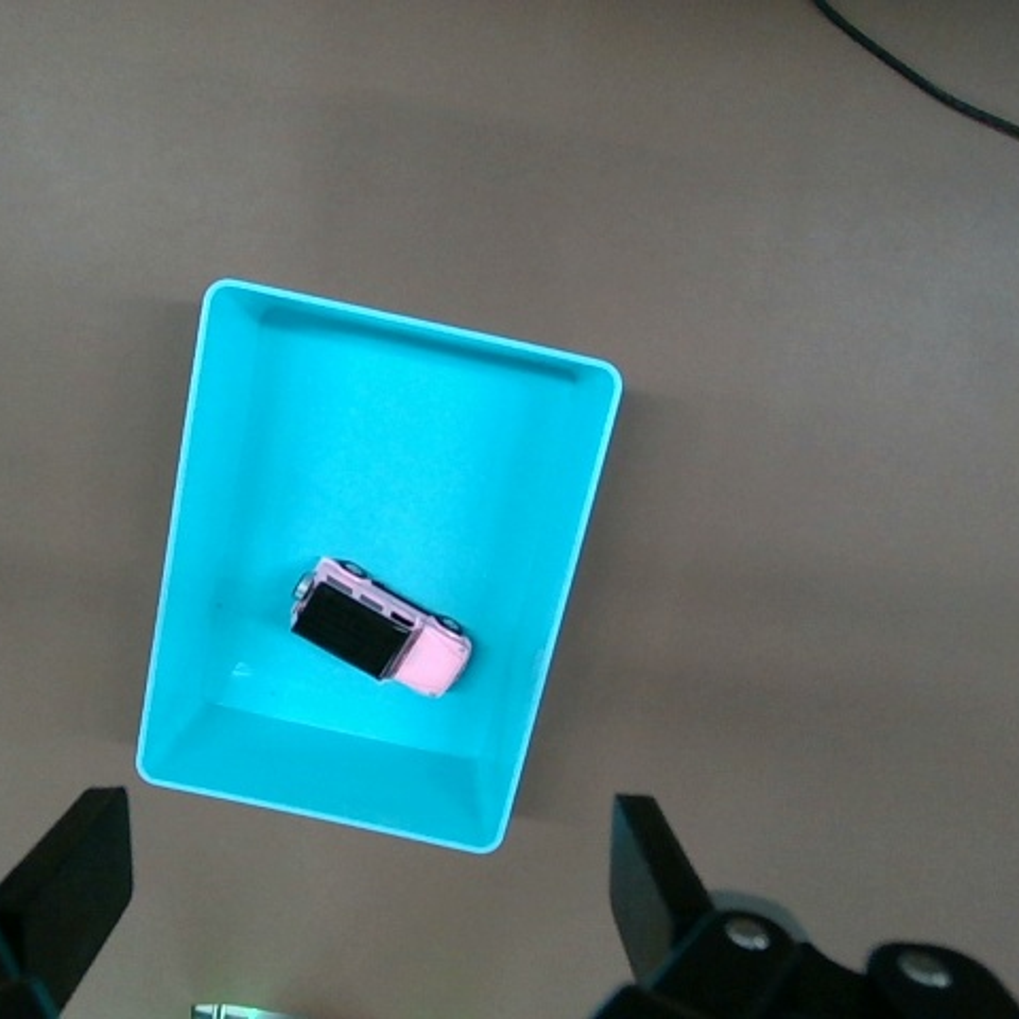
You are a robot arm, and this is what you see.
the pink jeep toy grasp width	55 mm
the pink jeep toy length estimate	124 mm
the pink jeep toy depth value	543 mm
